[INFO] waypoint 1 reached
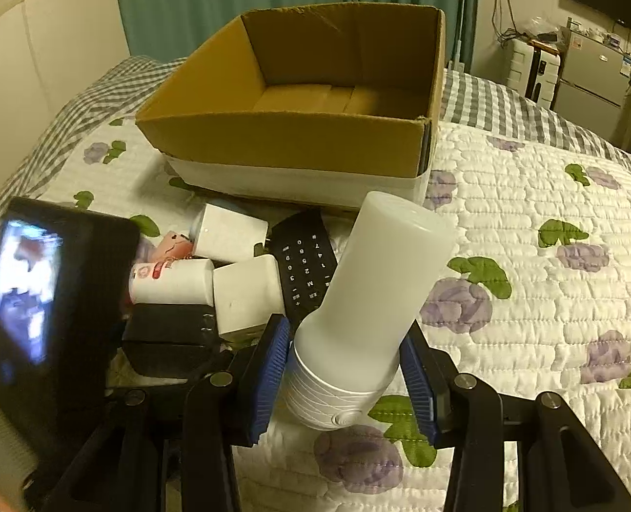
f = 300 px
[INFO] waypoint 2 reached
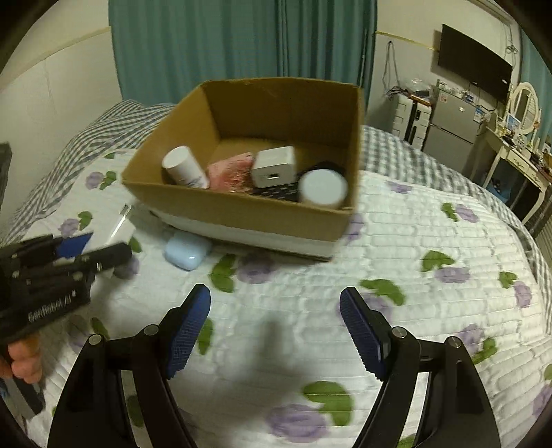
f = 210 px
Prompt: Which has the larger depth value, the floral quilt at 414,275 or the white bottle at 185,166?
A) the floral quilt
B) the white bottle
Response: B)

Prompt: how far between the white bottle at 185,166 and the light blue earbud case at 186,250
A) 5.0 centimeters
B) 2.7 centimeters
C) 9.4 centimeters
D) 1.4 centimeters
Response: C)

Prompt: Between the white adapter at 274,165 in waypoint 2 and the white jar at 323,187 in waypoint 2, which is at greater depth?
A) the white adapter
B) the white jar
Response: A)

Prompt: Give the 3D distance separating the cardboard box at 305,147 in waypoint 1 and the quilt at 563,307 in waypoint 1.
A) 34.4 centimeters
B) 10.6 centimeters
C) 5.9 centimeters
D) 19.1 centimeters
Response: D)

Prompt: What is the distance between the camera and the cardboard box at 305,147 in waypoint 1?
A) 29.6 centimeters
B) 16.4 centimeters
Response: B)

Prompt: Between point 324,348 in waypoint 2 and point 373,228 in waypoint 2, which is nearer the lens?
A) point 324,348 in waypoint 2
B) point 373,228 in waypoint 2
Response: A)

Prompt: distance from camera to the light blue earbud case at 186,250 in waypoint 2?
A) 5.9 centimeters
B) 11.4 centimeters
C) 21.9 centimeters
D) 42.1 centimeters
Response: C)

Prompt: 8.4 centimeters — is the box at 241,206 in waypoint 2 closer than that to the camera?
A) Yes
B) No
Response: B)

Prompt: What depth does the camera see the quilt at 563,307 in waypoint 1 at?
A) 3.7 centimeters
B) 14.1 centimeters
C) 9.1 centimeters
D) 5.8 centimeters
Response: B)

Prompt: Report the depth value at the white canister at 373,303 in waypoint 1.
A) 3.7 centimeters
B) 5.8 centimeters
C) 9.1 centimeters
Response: C)

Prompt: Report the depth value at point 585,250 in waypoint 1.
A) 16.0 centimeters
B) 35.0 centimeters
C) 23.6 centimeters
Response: A)

